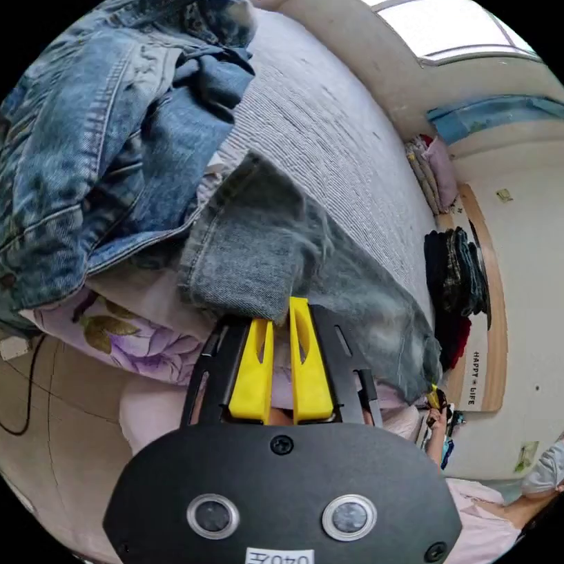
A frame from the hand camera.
(1) Hey, which is nearer the camera, the spot at column 277, row 152 or the spot at column 346, row 218?
Solution: spot at column 277, row 152
(2) Give me the depth of the spot at column 161, row 166. Report lengths in mm. No need to be exact.
Solution: 163
(3) Give me the depth of the spot at column 368, row 329. Report lengths in mm. No need to be exact.
Solution: 366
